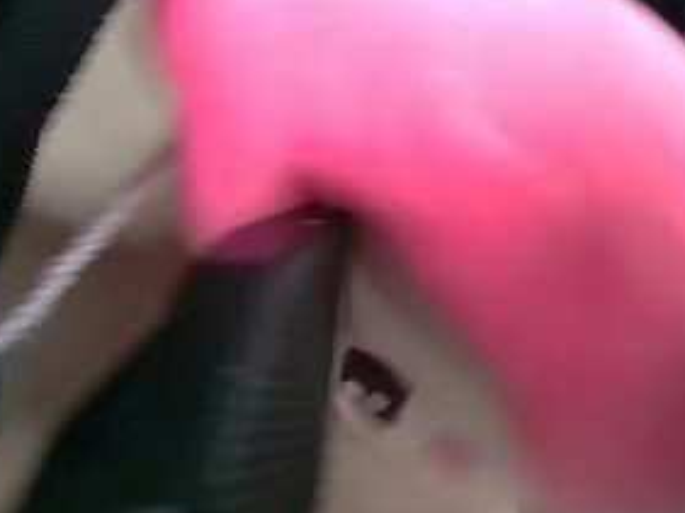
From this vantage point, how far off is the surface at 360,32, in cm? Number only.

8.9

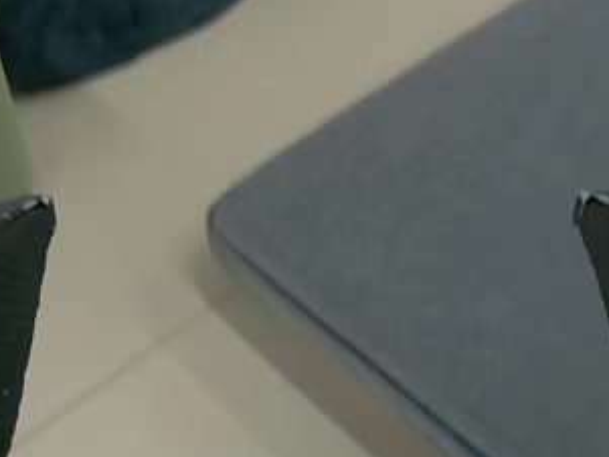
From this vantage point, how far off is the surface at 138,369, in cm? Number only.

36.5

